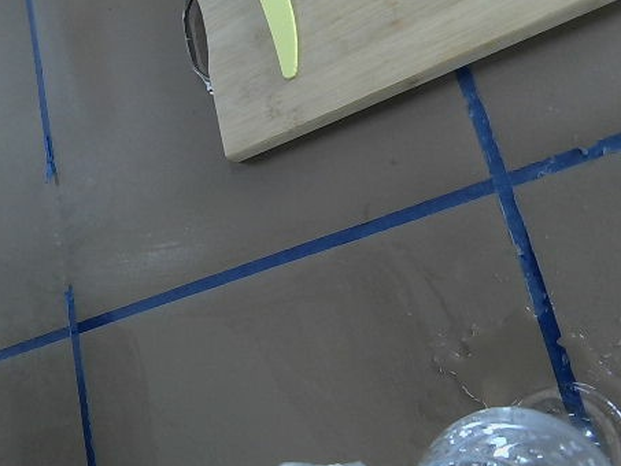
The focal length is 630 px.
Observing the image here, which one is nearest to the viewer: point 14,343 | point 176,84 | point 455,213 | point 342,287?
point 455,213

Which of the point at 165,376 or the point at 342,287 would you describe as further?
the point at 165,376

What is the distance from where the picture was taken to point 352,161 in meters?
0.463

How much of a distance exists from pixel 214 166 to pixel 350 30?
0.512 feet

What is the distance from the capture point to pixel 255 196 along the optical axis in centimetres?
50.1

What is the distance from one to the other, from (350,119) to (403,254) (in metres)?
0.108

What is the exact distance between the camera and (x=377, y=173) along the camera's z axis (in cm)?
45.3

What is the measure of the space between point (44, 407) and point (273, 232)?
0.299m

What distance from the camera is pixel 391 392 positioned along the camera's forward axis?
17.03 inches

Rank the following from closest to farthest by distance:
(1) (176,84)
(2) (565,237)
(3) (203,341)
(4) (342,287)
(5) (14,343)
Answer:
(2) (565,237) → (4) (342,287) → (3) (203,341) → (1) (176,84) → (5) (14,343)

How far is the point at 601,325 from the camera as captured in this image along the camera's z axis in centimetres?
37.7

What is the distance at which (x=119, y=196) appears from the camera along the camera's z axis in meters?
0.572

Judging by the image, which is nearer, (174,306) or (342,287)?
(342,287)

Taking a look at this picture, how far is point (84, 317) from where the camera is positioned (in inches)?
22.76

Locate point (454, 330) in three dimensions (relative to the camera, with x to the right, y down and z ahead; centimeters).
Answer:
(9.3, 6.3, 41.7)

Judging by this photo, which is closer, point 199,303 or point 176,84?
point 199,303

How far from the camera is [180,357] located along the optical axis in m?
0.520

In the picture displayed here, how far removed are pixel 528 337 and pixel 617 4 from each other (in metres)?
0.208

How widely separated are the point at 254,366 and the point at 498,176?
0.226 metres

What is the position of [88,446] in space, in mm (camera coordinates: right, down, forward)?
(-199, 192, 561)

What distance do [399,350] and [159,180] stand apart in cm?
25.8

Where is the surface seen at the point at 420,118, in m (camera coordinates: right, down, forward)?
(0.075, -0.079, 0.442)

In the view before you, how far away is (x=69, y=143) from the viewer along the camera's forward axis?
0.612 m
